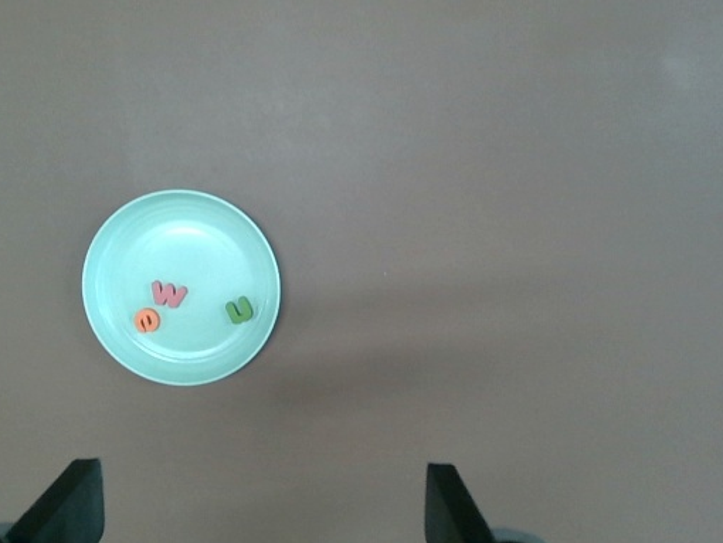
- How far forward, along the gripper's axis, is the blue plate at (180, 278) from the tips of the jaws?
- 407 mm
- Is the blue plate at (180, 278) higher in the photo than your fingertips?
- yes
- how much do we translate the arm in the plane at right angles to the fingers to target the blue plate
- 114 mm to the left, 9 mm up
